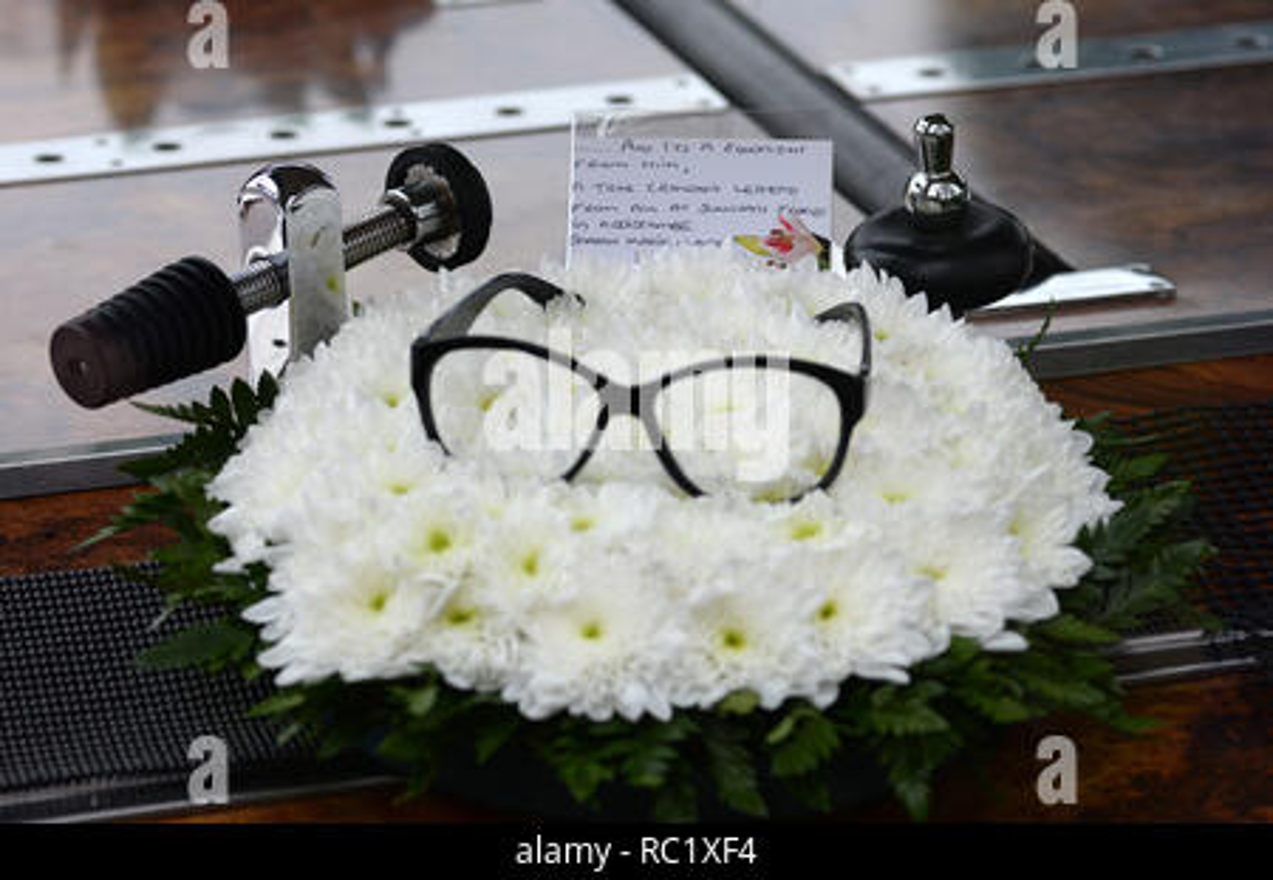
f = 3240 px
what depth is the eyeglasses frame at
In centimeters, please. Answer: 97.6 centimetres.
Depth reading at the black eyeglasses (centimeters)? Answer: 99.1 centimetres.
How long would a straight line from the black rubber roller at column 151, row 335 to the black eyeglasses at column 677, row 406 be (centimeters)? Answer: 19.6 centimetres.
